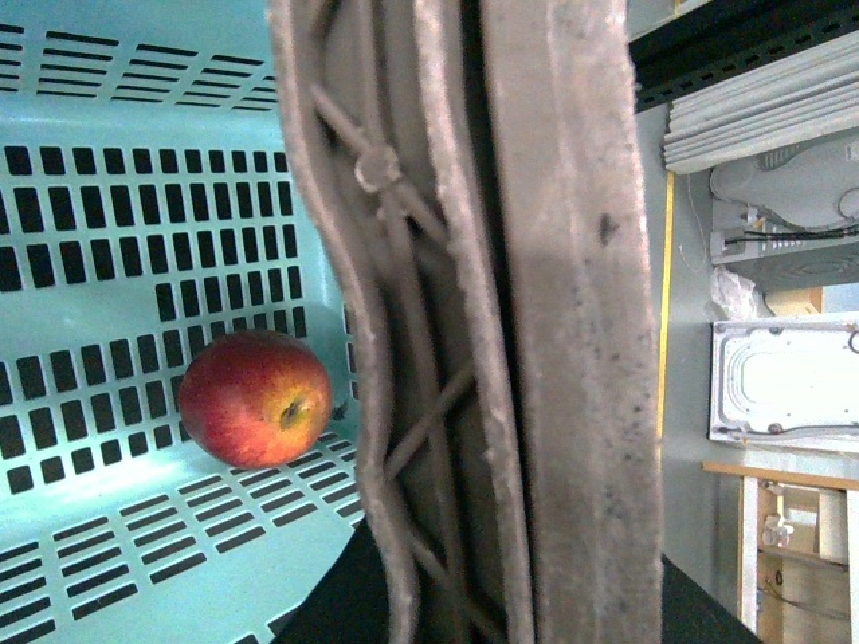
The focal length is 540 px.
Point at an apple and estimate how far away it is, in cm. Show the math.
Position in the image: (257, 397)
Edges: (201, 352), (312, 445)
Size in the image = sqrt((312 - 201)**2 + (445 - 352)**2) = 145 px
Actual size ~ 7.2 cm
Depth = focal length * actual size / size in the image = 540 * 7.2 / 145 = 26.8 cm
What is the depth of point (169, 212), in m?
0.281
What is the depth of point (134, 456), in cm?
28.5
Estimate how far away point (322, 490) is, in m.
0.291
